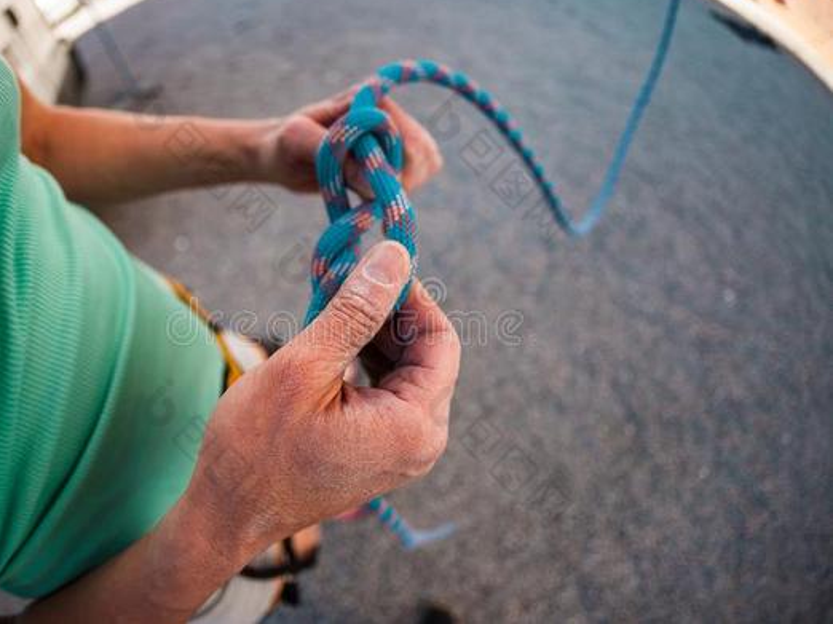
[request] Estimate the knot in rope at 361,217's real width, not how big it looks in the image. Tell me briefly.
[reply] Looks like 1.6 in.
[request] Give the depth of the knot in rope at 361,217 relative to the camera. Tell me briefly.
[reply] It's about 11.0 in away.
